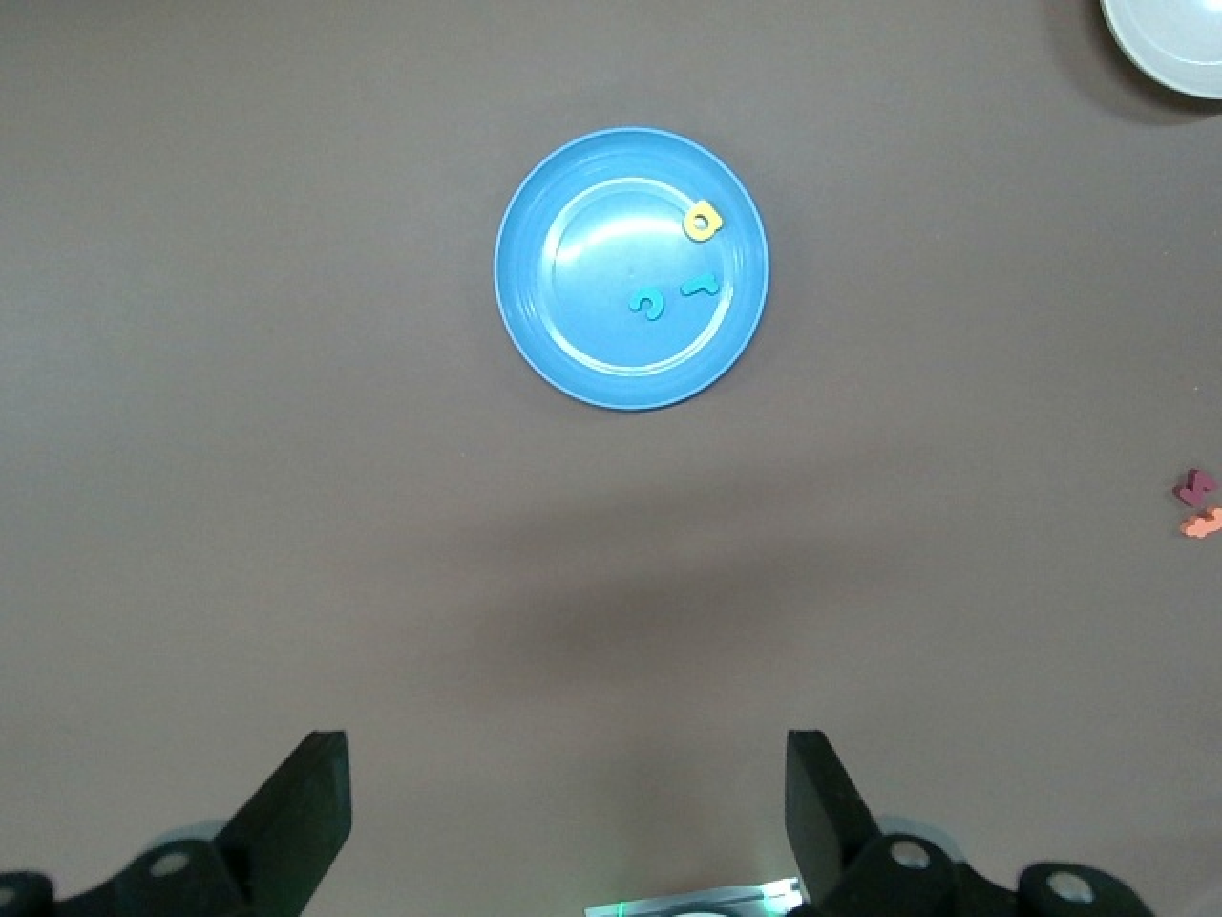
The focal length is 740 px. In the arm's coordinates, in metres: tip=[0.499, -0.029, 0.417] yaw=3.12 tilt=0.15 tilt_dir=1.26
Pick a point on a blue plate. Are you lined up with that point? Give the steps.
Blue plate: pixel (631, 314)
Going straight down, the gripper lands at: (626, 423)
Offset right in the picture ≈ 0.005 m
Offset up in the picture ≈ 0.084 m
Picture right, in the arm's axes = (cos(yaw), sin(yaw)) = (cos(3.12), sin(3.12)) = (-1.000, 0.022)
Picture up, in the arm's axes = (-sin(yaw), cos(yaw)) = (-0.022, -1.000)
Move = offset right * picture right + offset up * picture up = 0.005 * (-1.000, 0.022) + 0.084 * (-0.022, -1.000) = (-0.007, -0.084) m
Goal = tip + move = (0.499, -0.029) + (-0.007, -0.084) = (0.492, -0.113) m
Length of the move = sqrt((-0.007)^2 + (-0.084)^2) = 0.084 m
Lined up (within 0.02 m)? 0.084 >= 0.02, so no
